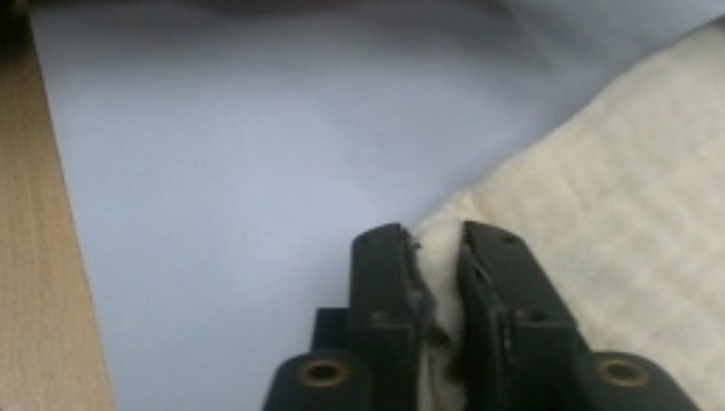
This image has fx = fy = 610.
Prompt: How far into the scene is point (29, 311), counting from the camera?
1) 234 mm 2) 125 mm
Response: 2)

Prompt: please estimate depth for point (40, 213)
1) 40 mm 2) 74 mm 3) 136 mm
Response: 3)

Prompt: What's the depth of point (362, 185) in this frame?
1) 130 mm 2) 61 mm
Response: 1)

